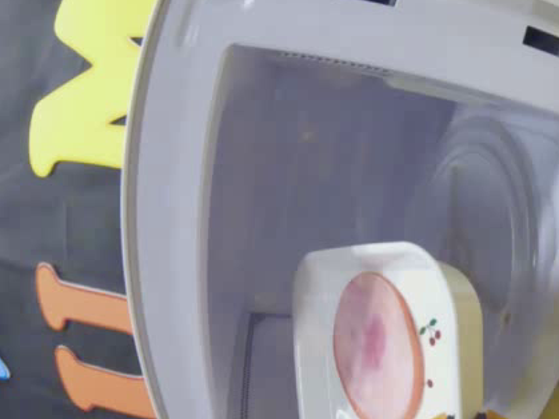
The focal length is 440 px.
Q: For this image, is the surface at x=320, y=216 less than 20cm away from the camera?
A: No
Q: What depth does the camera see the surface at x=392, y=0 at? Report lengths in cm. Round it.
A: 14cm from the camera.
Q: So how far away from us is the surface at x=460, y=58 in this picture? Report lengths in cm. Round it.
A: Depth: 15cm.
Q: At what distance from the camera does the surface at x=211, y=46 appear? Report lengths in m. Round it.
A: The surface at x=211, y=46 sits about 0.15m away.
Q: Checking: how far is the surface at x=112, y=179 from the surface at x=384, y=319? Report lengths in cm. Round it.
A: It's about 56cm.
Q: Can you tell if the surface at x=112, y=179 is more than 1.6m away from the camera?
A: No
